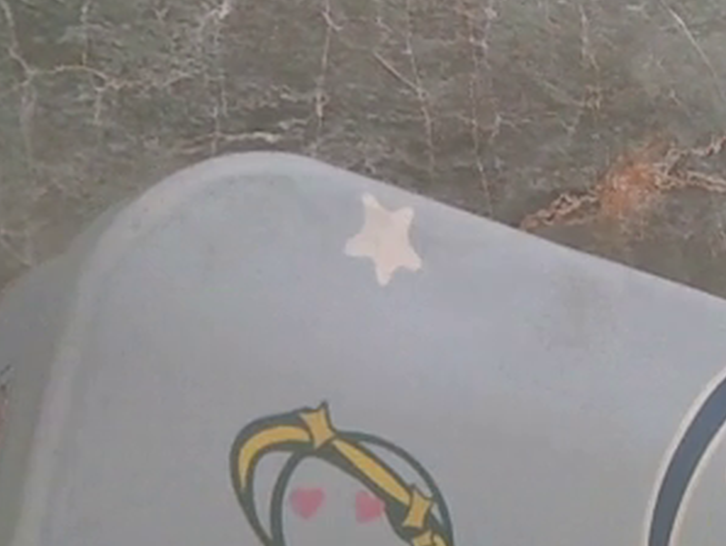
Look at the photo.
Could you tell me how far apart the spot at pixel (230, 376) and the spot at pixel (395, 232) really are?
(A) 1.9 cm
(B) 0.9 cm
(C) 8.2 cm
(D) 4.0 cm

(A)

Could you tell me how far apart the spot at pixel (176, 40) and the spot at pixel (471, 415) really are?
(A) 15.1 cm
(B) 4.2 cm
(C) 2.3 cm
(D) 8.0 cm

(D)

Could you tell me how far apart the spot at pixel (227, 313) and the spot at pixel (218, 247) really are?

0.5 cm.

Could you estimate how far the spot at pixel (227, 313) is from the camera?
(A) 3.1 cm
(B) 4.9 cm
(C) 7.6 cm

(C)

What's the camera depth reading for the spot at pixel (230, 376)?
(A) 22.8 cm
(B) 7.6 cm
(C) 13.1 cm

(B)

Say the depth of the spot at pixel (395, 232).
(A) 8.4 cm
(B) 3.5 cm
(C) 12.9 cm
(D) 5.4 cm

(A)

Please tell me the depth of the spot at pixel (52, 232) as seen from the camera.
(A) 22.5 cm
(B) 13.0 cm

(B)

